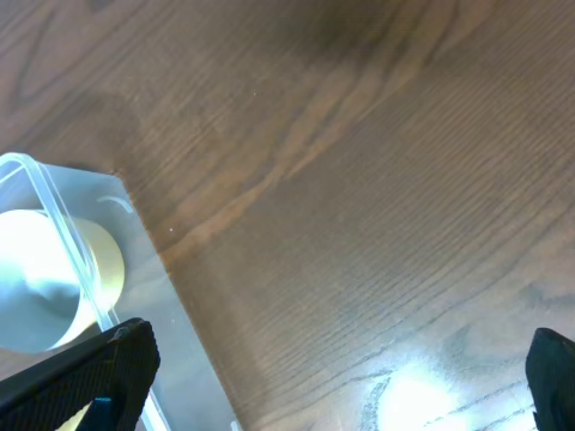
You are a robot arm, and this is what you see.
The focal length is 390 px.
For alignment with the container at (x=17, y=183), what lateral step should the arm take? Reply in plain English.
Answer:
Estimate: 25.4cm to the left.
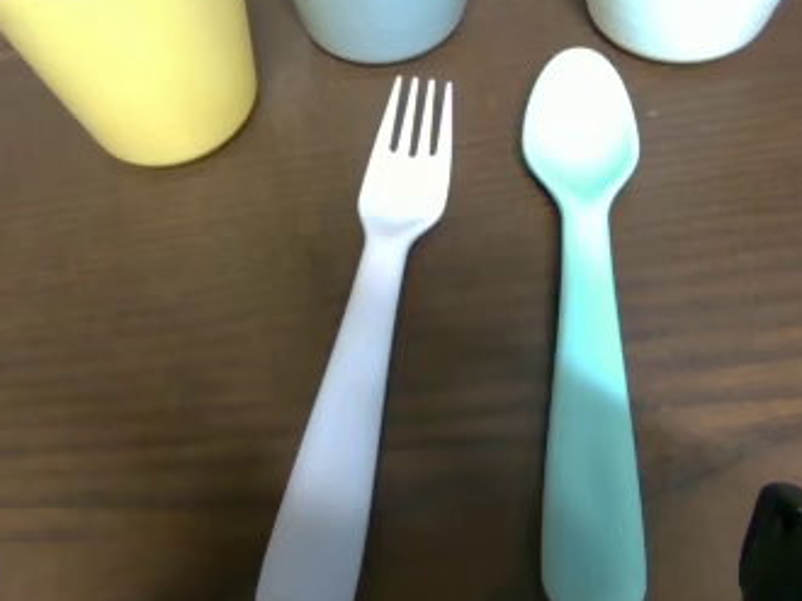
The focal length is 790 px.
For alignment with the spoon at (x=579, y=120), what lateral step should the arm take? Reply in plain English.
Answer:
Estimate: 6.8cm to the right.
